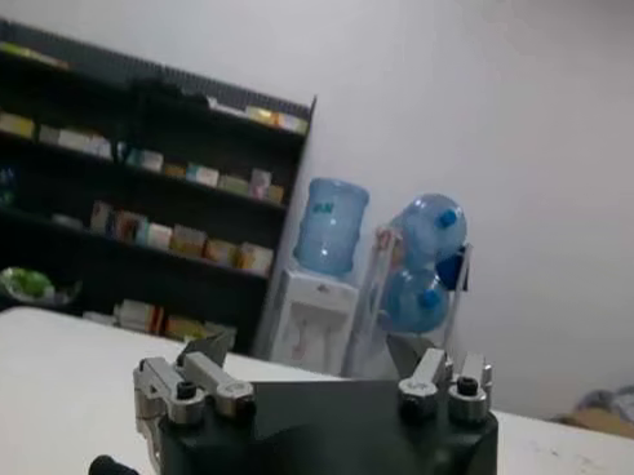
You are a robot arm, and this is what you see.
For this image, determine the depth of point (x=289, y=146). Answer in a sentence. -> Point (x=289, y=146) lies at roughly 1.96 m from the camera.
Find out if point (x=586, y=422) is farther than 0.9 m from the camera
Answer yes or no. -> Yes
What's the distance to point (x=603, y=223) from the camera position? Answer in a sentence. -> From the viewpoint of this photo, point (x=603, y=223) is 2.29 m away.
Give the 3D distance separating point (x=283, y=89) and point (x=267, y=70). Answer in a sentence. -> Measured point to point, point (x=283, y=89) and point (x=267, y=70) are 0.12 m apart.
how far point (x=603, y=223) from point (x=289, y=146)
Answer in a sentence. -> The actual distance between point (x=603, y=223) and point (x=289, y=146) is close to 1.67 m.
